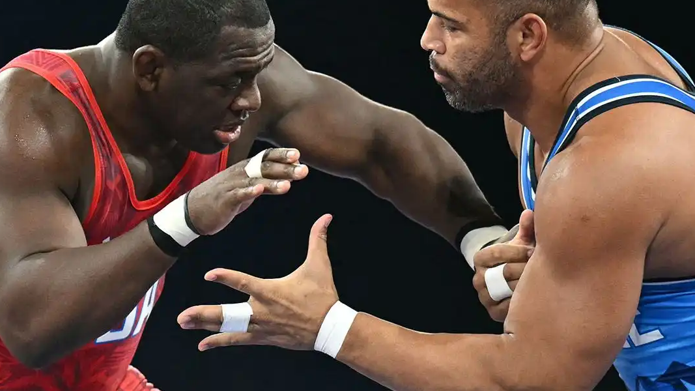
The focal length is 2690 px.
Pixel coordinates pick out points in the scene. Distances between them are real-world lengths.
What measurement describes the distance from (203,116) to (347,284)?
14.1 feet

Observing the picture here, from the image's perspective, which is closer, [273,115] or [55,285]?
[55,285]

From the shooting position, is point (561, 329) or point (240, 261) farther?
point (240, 261)

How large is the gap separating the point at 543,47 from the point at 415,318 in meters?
4.77

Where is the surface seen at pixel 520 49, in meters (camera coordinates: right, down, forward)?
(0.35, -0.30, 5.48)

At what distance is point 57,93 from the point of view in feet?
19.3

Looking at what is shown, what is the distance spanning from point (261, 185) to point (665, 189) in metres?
0.84

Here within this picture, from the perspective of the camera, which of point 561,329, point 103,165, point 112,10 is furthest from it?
point 112,10

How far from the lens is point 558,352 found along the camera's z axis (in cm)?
495

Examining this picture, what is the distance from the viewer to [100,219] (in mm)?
5998

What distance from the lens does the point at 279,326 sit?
507 centimetres

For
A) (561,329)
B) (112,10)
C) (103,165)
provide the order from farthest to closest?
(112,10), (103,165), (561,329)

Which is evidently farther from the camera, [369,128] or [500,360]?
[369,128]

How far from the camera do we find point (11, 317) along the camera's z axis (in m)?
5.44

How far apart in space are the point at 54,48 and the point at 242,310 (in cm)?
555

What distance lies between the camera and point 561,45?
18.0 feet

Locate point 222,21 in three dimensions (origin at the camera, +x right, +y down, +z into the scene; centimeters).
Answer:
(-27, -37, 578)

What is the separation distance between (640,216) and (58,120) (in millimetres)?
1512

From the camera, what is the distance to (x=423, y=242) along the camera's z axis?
33.4 ft

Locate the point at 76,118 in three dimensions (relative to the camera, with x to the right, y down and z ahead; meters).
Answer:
(-0.59, -0.17, 5.85)

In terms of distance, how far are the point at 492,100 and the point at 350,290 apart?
462cm

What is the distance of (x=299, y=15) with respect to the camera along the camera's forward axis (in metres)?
9.94

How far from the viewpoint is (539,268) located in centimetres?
498
